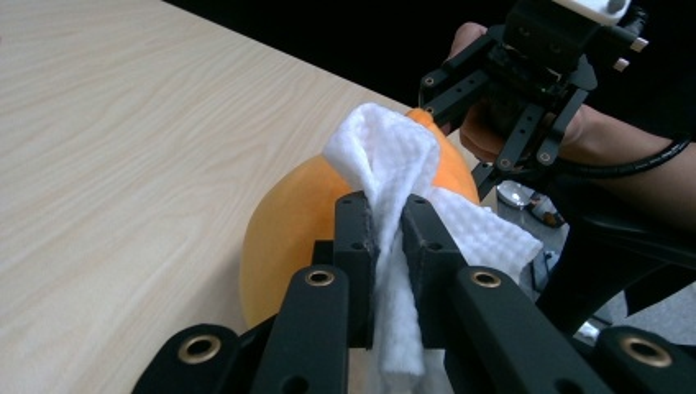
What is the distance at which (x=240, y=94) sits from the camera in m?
0.38

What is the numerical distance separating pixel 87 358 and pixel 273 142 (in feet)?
0.72

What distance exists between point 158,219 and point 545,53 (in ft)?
0.85

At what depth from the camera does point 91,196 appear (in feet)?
0.76

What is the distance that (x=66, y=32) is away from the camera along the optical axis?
1.215 feet

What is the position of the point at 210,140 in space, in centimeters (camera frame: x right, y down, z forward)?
(-11.8, -4.9, 31.0)

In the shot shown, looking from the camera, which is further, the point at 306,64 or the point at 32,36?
the point at 306,64

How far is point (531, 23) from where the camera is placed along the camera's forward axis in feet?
0.63

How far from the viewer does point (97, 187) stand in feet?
0.78

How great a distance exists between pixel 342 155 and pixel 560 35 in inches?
6.03

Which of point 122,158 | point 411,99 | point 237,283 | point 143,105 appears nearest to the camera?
point 237,283

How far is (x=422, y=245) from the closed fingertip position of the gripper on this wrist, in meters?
0.04

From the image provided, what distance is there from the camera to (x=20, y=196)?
8.53 inches

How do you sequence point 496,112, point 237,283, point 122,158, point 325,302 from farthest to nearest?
point 122,158, point 496,112, point 237,283, point 325,302

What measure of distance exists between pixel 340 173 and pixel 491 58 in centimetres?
15.6

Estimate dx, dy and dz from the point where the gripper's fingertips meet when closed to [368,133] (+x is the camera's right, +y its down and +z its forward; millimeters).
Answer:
(-3, -28, 6)

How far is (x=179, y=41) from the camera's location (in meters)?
0.43

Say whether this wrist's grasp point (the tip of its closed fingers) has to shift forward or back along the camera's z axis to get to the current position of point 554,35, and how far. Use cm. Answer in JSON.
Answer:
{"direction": "forward", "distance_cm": 7.5}

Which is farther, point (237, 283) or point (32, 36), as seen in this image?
point (32, 36)

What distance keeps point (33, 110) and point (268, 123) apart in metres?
0.18

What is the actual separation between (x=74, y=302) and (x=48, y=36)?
317 mm

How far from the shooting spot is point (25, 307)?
0.569ft

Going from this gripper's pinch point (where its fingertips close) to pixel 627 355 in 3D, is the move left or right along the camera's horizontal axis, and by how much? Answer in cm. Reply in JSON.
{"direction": "right", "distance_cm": 3.0}

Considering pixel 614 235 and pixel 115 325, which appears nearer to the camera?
pixel 115 325

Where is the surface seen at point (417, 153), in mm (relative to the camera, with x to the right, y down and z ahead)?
(22, -13, 110)

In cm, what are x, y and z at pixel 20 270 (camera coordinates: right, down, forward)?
(-17.1, 3.9, 18.5)

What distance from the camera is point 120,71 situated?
1.134ft
